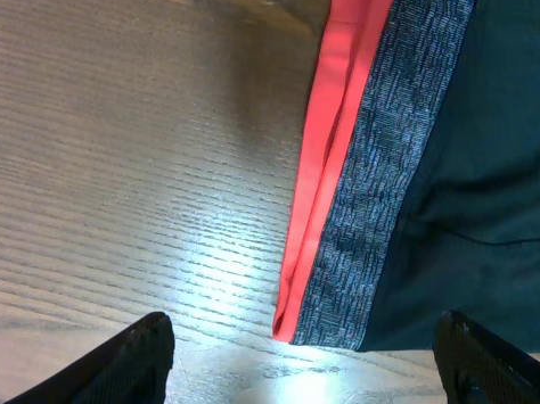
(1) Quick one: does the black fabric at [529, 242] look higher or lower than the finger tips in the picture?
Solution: Higher
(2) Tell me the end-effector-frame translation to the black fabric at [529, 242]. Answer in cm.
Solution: Right by 13.1 centimeters / down by 4.6 centimeters / forward by 11.2 centimeters
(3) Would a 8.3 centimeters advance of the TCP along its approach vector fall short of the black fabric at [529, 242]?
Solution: Yes
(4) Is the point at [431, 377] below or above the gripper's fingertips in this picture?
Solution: Below
